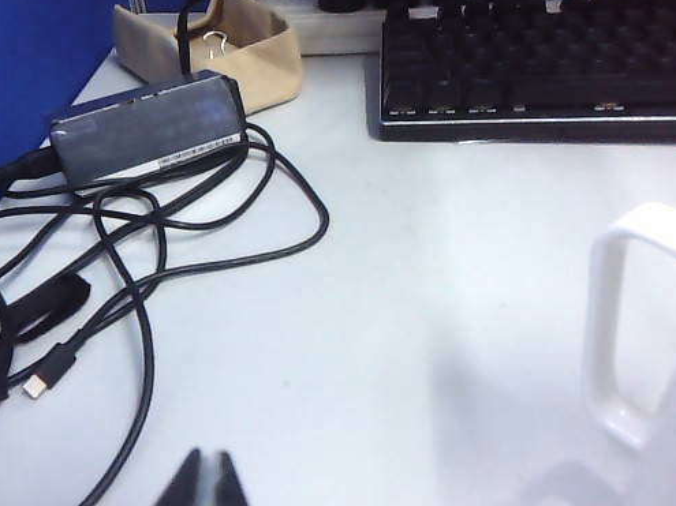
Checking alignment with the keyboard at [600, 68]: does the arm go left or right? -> right
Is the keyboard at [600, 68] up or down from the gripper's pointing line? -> down
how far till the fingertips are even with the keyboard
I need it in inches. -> approx. 12.3 in
